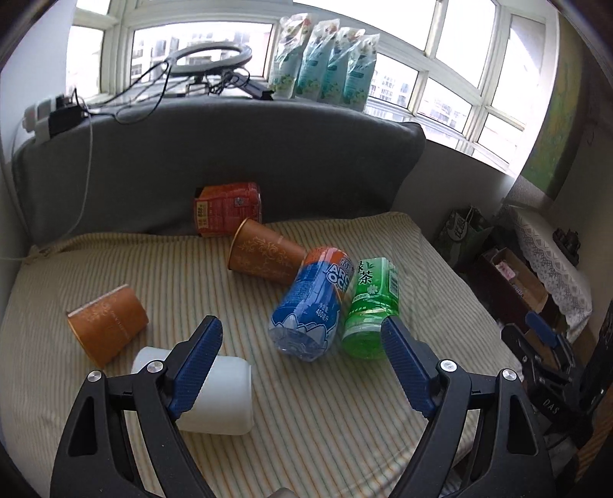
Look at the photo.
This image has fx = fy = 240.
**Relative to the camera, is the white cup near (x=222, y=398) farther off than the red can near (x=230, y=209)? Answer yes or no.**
no

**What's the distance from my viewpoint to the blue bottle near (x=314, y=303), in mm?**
221 mm

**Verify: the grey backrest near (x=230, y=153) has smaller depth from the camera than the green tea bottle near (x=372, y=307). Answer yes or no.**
no

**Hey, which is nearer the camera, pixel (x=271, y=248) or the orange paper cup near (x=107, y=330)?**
the orange paper cup near (x=107, y=330)

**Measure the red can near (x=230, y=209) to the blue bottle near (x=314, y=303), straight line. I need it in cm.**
18.1 cm

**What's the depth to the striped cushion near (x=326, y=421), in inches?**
7.4 in

